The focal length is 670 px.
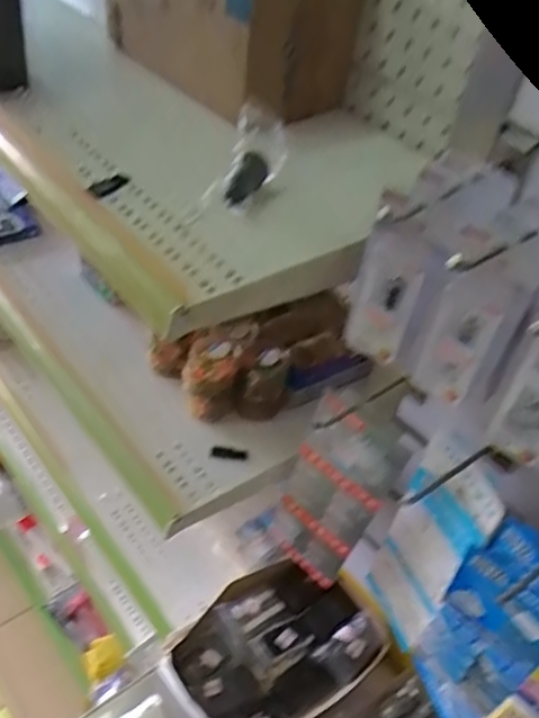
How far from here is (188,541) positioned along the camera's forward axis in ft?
3.224

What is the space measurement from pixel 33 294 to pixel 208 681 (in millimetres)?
629

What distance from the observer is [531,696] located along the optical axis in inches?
20.67

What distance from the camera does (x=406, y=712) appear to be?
0.809 meters

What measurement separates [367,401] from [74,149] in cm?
80.3

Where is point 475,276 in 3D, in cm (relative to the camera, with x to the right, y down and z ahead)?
(13.0, -5.0, 44.6)

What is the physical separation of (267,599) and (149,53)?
71.8 centimetres

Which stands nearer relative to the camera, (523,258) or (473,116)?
(523,258)

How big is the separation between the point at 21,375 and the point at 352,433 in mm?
886

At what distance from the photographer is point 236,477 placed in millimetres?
757

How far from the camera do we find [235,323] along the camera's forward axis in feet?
2.699

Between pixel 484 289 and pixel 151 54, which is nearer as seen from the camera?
pixel 484 289

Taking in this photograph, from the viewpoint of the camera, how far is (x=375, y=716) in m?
0.815

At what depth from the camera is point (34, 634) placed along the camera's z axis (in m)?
1.623

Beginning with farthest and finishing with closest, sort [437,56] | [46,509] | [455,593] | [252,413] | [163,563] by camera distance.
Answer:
[46,509] > [163,563] > [252,413] > [437,56] > [455,593]

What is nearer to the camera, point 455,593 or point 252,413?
point 455,593

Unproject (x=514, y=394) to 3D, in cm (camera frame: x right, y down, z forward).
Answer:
(16.6, 2.6, 47.1)

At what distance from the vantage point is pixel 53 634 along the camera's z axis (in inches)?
62.60

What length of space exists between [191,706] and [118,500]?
0.628 metres

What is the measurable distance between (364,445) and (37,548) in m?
1.258

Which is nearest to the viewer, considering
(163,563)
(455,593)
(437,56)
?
(455,593)

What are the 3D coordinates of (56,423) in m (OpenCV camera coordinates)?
(-0.429, 0.131, 1.314)

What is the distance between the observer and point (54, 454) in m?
1.352
